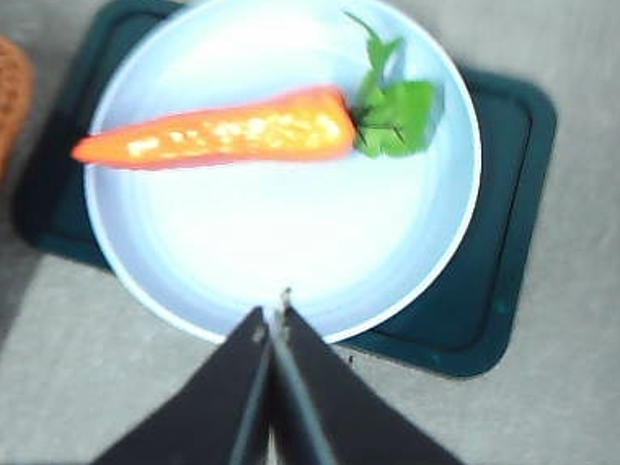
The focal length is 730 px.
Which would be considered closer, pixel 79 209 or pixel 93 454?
pixel 93 454

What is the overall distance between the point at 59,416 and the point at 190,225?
4.48 inches

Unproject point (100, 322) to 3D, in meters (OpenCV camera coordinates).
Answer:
(-0.108, 0.046, 0.380)

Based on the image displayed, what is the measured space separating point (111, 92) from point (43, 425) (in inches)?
6.75

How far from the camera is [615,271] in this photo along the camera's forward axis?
14.88 inches

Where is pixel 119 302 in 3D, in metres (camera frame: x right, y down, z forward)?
(-0.099, 0.037, 0.382)

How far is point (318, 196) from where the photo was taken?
1.267 ft

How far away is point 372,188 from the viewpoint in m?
0.386

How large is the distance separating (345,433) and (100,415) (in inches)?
12.04

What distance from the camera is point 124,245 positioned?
1.194 ft

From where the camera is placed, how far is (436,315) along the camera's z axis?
0.369m

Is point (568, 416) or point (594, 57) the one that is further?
point (594, 57)

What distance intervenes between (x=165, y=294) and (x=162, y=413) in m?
0.271

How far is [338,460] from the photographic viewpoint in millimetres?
82

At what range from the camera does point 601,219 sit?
15.20 inches

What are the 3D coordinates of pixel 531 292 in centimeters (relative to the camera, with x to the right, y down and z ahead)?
(11.0, 3.0, 37.7)

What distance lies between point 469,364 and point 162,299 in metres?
0.150

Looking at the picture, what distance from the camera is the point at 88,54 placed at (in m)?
0.416

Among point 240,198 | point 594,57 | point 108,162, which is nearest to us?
point 108,162

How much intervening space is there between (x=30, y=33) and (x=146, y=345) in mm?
204

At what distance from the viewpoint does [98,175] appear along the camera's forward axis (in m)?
0.368

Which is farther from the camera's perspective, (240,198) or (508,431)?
(240,198)

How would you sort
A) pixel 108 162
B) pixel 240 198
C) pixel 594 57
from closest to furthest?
pixel 108 162, pixel 240 198, pixel 594 57
